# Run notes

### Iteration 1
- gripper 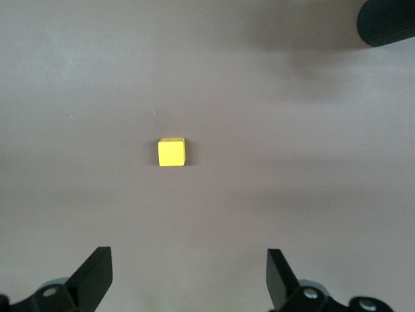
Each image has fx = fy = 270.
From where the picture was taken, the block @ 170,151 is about 51.7 centimetres away.
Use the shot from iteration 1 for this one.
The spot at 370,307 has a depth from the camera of 9.3 centimetres.
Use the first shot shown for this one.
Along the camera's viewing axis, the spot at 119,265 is 62.9 centimetres out.

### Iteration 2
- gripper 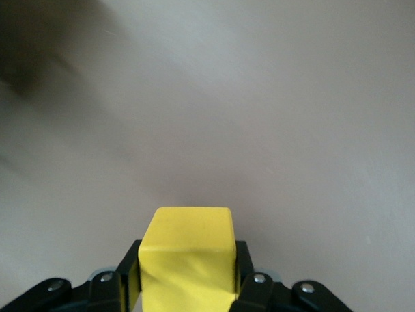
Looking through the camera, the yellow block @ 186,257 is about 12.8 centimetres away.
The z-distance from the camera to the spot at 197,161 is 36.5 centimetres.
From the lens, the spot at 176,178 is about 37.0 centimetres away.
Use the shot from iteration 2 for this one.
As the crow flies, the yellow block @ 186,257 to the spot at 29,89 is 35.9 centimetres.
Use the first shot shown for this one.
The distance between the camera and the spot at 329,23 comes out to 52.2 centimetres.
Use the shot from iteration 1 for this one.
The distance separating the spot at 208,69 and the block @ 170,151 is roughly 18.1 centimetres.
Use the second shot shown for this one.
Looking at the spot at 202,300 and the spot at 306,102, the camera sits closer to the spot at 202,300.
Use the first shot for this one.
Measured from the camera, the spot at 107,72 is 53.1 centimetres away.
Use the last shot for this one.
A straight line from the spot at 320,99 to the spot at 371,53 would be 8.3 centimetres long.
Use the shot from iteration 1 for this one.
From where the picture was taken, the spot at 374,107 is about 56.0 centimetres away.
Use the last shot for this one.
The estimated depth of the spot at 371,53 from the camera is 33.1 centimetres.
